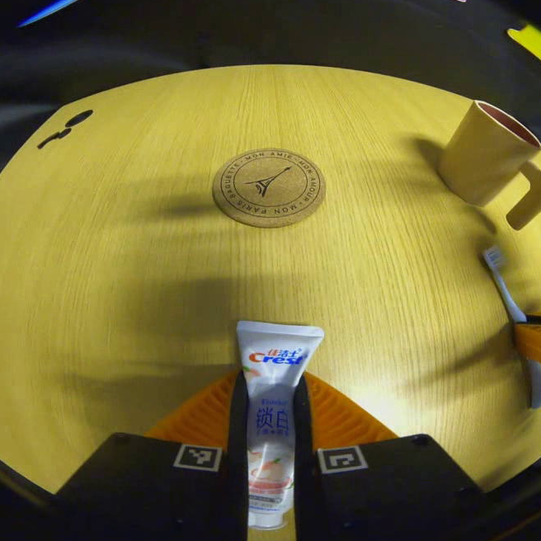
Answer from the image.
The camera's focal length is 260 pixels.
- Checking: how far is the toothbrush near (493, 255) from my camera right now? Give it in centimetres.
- 17 cm
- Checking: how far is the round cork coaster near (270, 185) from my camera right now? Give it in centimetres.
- 19 cm
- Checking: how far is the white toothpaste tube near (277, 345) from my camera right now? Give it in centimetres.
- 13 cm
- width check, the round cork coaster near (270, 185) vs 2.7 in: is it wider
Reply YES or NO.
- YES
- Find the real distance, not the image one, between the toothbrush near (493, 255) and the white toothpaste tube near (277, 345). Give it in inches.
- 8 in
